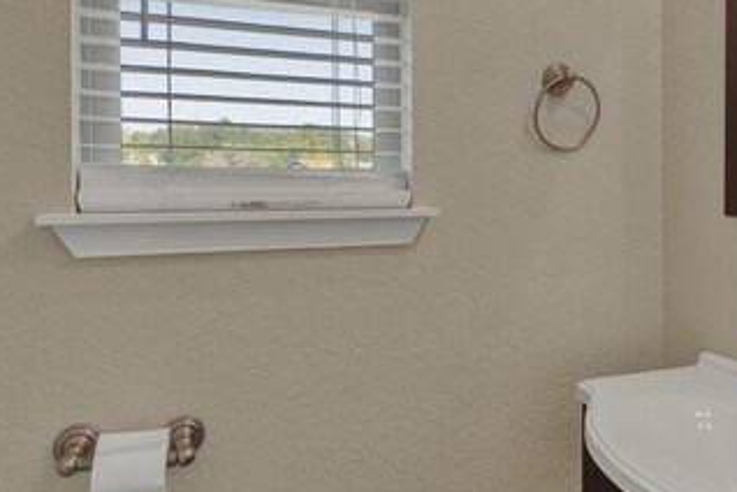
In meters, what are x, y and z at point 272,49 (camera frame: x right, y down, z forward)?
(-0.17, -0.38, 1.22)

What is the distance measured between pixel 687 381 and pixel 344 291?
70 cm

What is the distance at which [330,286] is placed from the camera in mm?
1247

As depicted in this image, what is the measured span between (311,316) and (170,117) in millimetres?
445

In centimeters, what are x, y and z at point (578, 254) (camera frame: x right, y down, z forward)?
(47, 2, 135)

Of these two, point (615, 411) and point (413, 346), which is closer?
point (615, 411)

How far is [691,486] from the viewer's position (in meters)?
0.88

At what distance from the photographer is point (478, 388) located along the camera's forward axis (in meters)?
1.33

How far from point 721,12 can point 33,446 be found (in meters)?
1.49

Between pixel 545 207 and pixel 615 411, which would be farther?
pixel 545 207

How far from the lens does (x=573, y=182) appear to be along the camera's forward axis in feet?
4.38

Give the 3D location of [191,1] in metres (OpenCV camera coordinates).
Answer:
(-0.31, -0.45, 1.19)

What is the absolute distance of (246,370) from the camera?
123 cm

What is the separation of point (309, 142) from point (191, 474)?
634 millimetres

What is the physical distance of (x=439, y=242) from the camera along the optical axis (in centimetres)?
128

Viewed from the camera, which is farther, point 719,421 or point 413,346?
point 413,346

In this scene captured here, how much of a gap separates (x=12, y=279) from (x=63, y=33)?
41cm

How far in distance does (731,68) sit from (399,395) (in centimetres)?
94

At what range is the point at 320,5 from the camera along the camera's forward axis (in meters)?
1.23

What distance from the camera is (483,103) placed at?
4.17 ft

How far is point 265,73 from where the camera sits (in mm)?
1217
